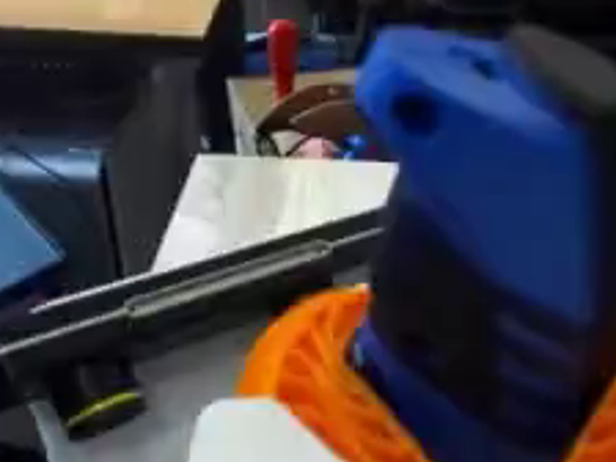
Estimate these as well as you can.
Check whether pixel (592,177) lies at a greater depth than pixel (59,53). Yes or no? Answer: No.
How far is pixel (353,23) located from pixel (4,292) (inches)? Answer: Roughly 88.8 inches.
Range to pixel (609,31) (inches)? Answer: Roughly 87.5 inches.
Tell which is farther away: pixel (353,23) or pixel (262,235). Answer: Pixel (353,23).
Tell me whether pixel (372,441) is closer to the camera than pixel (4,292). Yes or no? Answer: Yes.
Estimate the true distance between pixel (262,235) and pixel (592,177). Use inches. Answer: Roughly 27.3 inches.
